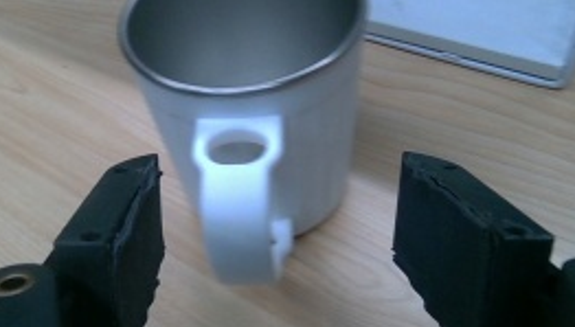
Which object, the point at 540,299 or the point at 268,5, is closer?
the point at 540,299

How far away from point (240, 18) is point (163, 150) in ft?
0.32

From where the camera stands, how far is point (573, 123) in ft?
0.84

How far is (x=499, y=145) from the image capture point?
9.82 inches

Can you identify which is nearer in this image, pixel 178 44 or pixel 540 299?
pixel 540 299

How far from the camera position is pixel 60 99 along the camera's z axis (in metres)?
0.29

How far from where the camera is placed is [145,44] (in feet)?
0.55

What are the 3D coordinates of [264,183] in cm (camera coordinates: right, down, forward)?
(-0.7, 0.6, 13.5)

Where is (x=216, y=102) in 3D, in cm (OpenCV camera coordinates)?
(-2.2, -1.8, 14.2)

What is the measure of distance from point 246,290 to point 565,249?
137 mm

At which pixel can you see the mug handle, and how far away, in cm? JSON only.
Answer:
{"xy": [244, 205], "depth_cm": 13.3}

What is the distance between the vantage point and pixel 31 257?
223 mm

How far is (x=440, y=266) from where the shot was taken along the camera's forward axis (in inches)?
3.49

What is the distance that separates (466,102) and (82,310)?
9.54 inches

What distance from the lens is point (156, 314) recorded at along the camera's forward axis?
20.4 cm

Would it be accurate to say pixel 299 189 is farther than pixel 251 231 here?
Yes

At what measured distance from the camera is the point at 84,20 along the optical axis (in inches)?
13.38

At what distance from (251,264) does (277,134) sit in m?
0.04
